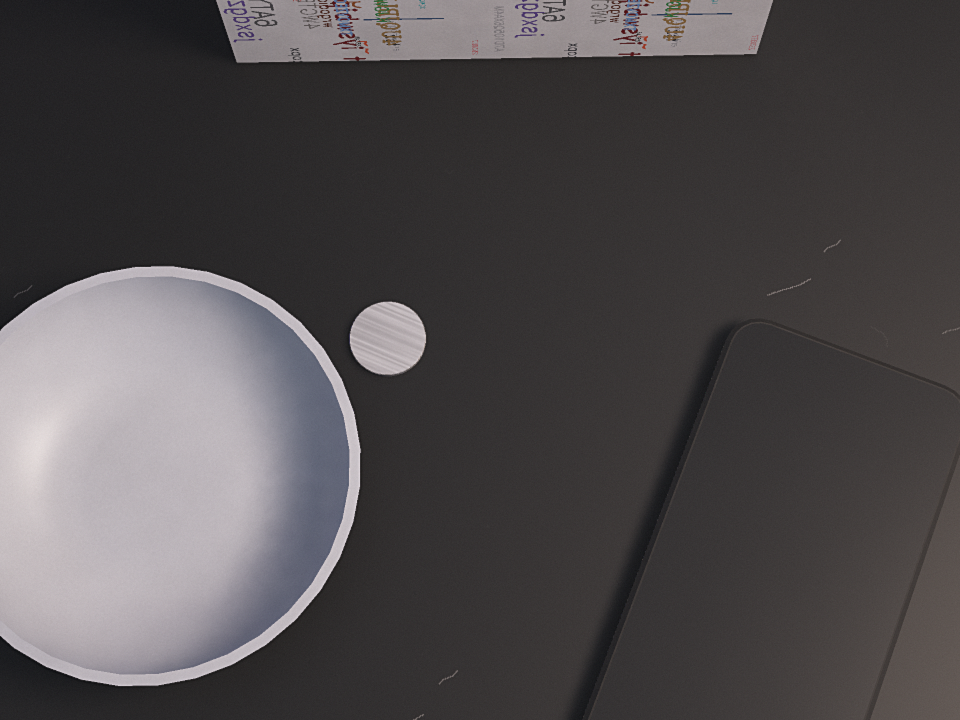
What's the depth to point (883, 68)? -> ~0.564 metres
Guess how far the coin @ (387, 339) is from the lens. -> ~0.541 metres
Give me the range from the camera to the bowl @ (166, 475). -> ~0.529 metres
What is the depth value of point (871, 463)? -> ~0.523 metres
